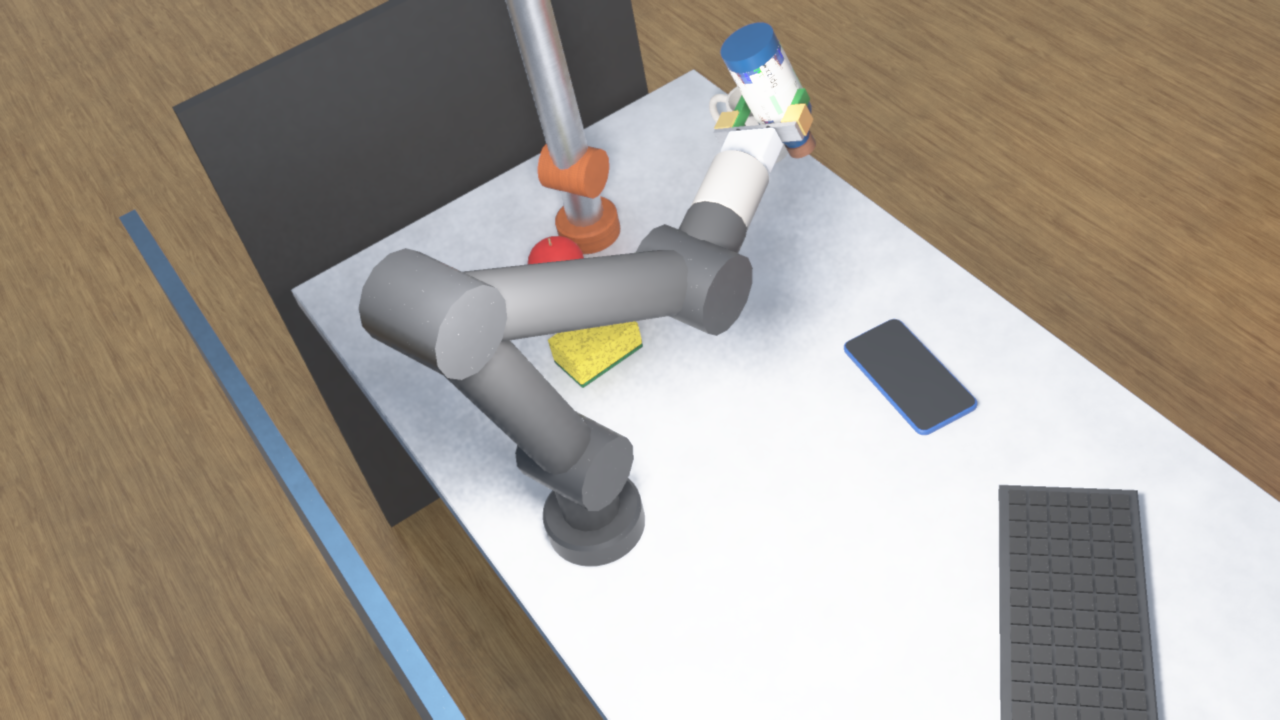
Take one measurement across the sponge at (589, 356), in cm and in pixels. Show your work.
Real size ≈ 9.9 cm
Edges: (555, 363), (640, 348)
Apparent size = √((640 - 555)² + (363 - 348)²) = 86 px
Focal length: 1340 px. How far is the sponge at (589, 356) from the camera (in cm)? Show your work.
Distance from the camera = focal length × real size / apparent size = 1340 × 9.9 / 86 = 154.3 cm
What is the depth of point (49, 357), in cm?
276.2
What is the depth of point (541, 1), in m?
1.408
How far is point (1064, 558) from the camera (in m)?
1.252
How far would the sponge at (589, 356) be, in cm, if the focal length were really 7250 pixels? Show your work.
Distance from the camera = focal length × real size / apparent size = 7250 × 9.9 / 86 = 834.6 cm
